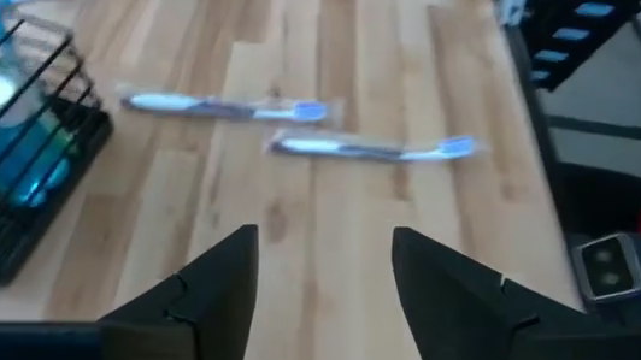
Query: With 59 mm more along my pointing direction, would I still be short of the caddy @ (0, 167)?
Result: yes
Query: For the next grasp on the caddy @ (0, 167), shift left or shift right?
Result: left
